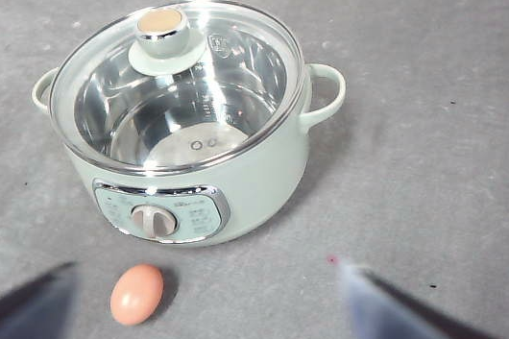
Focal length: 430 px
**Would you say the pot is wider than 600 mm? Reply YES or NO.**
NO.

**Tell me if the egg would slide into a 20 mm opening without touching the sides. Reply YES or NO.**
NO.

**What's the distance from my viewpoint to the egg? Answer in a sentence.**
The depth is 386 mm.

